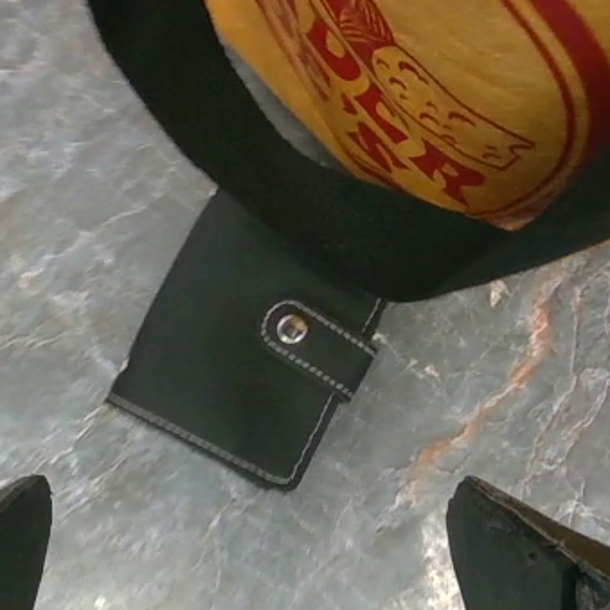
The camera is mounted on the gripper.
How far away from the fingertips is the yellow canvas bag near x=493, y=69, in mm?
92
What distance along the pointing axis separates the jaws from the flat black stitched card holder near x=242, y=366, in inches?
3.5
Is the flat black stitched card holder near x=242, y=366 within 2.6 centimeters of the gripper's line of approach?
No.
